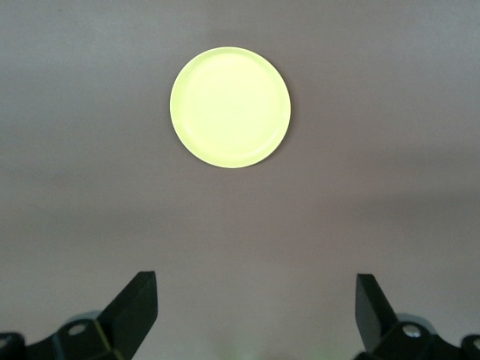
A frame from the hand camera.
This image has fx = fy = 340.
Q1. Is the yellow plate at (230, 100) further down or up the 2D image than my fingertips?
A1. up

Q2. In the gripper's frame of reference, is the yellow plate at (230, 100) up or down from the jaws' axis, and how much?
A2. up: 10.8 cm

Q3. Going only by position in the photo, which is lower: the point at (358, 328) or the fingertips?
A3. the point at (358, 328)

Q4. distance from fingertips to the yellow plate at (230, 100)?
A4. about 40.2 cm

